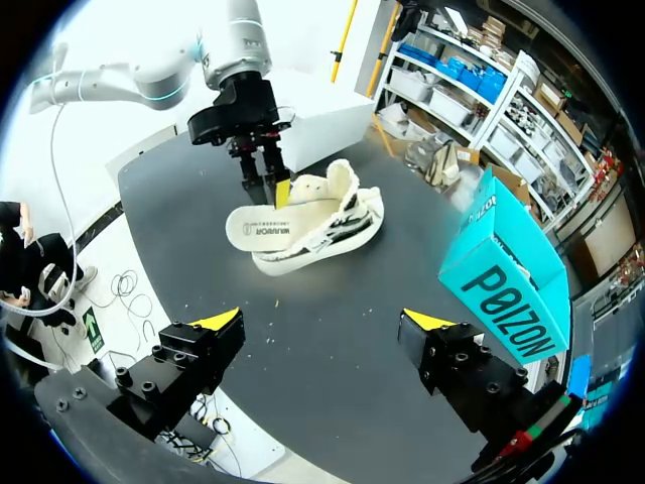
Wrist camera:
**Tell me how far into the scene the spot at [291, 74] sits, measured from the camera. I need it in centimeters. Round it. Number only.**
58

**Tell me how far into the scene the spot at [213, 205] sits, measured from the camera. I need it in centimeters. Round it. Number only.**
38

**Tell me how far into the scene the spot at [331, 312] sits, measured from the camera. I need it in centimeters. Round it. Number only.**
31

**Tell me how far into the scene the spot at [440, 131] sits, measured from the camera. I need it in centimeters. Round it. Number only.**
200

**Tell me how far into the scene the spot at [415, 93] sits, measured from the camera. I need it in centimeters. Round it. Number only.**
160

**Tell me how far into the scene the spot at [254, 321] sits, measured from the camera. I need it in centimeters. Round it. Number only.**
28

